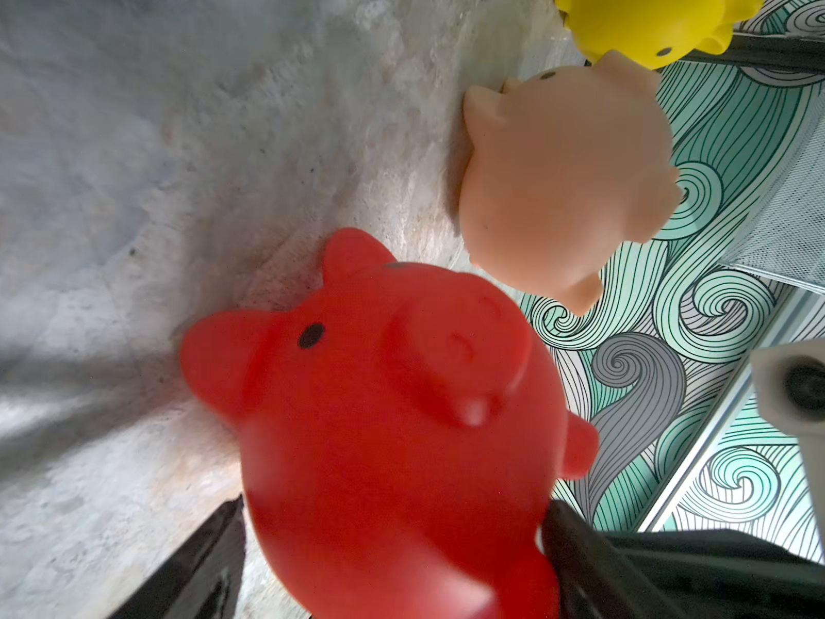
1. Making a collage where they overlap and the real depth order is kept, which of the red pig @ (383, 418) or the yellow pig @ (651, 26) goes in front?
the red pig
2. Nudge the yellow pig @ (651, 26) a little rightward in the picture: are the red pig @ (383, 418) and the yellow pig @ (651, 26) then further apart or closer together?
further apart
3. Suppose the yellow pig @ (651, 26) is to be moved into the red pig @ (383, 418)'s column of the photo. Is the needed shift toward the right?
no
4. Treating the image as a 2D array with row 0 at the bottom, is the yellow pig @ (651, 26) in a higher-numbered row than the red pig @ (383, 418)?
yes
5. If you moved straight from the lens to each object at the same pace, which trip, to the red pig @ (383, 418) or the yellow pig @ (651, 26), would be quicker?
the red pig
